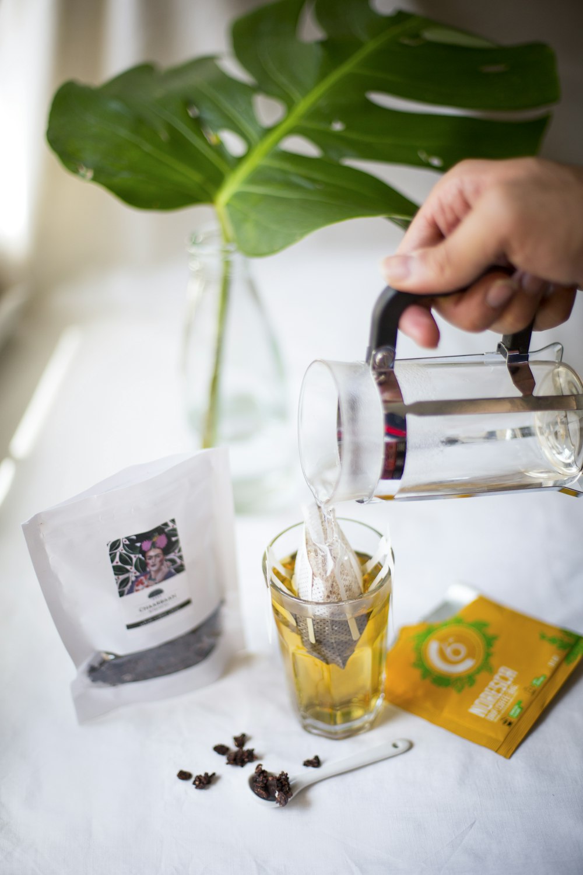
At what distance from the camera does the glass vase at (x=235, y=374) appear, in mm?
815
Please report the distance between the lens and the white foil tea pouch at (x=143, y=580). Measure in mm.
587
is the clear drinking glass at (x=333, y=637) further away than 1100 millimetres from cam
nope
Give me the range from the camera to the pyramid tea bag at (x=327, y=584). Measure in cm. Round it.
57
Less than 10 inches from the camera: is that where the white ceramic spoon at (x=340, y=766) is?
nope
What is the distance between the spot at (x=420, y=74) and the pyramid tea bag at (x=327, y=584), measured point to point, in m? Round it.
0.35
